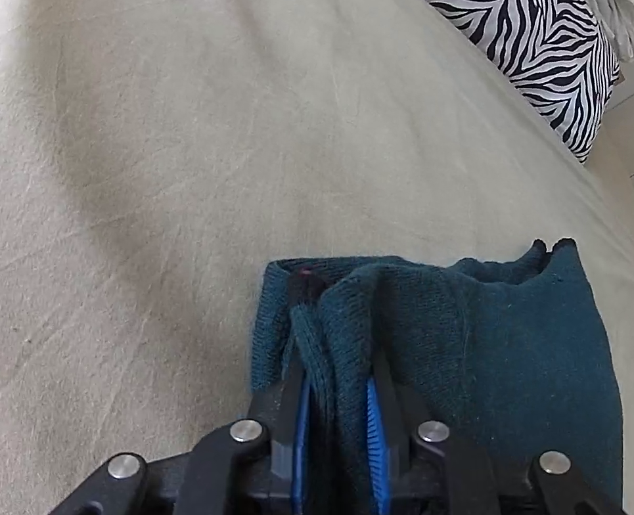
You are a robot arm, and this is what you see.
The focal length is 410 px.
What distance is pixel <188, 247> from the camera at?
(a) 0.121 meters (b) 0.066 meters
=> a
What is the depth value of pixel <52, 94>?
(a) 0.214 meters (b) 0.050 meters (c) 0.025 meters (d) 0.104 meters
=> d
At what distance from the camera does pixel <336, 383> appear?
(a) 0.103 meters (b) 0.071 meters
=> a
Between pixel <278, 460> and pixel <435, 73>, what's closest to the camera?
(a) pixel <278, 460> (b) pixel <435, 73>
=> a
